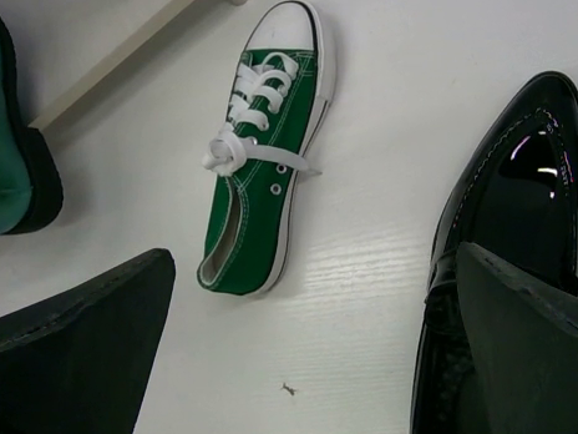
(1) How far ahead of the fingertips is the green sneaker seen at (284, 80), measured along the gripper's pointing direction?
a: 34.9 cm
b: 15.7 cm
c: 23.4 cm
Solution: c
(2) lateral delta fingertips to the black dress shoe seen at (520, 203)
a: left 12.6 cm
b: right 12.6 cm
Solution: b
(3) How far to the left or right of where the gripper is pointing is the green sneaker seen at (284, 80)?
a: right 2.9 cm
b: left 2.9 cm
Solution: b
(4) How much farther forward along the gripper's axis is the black dress shoe seen at (520, 203) than the fingertips?
a: 24.7 cm
b: 2.4 cm
c: 5.2 cm
d: 11.4 cm
Solution: d
